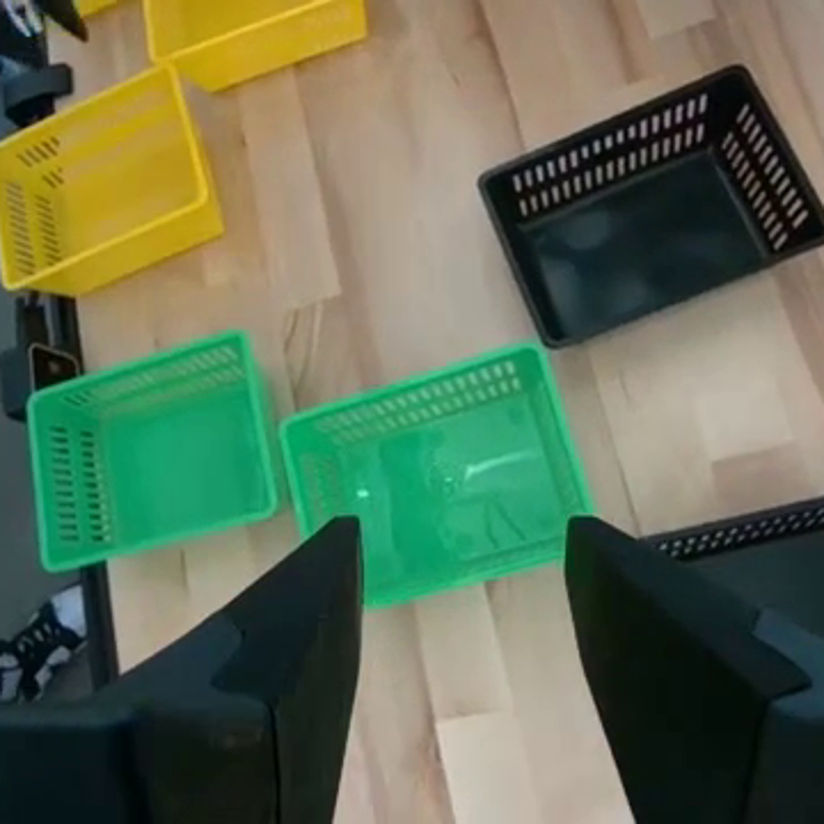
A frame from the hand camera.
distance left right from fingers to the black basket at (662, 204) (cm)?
right 14.6
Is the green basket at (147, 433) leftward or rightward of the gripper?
left
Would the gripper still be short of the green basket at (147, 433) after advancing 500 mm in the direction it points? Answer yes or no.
no
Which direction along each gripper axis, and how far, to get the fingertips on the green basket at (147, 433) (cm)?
left 18.1, down 12.8, forward 36.3
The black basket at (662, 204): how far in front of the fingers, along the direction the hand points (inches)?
14.4
